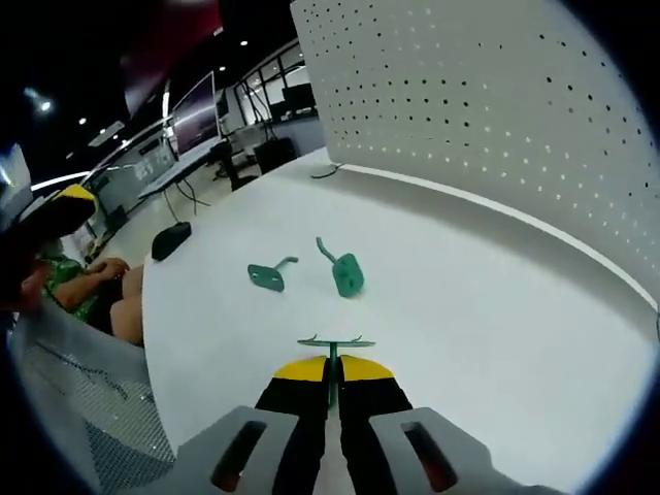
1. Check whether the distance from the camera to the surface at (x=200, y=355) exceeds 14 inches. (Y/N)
N
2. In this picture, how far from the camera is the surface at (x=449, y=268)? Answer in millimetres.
approximately 174 millimetres
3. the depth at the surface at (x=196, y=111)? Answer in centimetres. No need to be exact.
approximately 50 centimetres
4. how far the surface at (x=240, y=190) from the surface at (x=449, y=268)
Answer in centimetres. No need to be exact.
approximately 45 centimetres
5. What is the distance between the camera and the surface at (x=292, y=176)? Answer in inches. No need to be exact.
approximately 17 inches
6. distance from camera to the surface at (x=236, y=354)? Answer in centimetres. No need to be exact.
approximately 15 centimetres
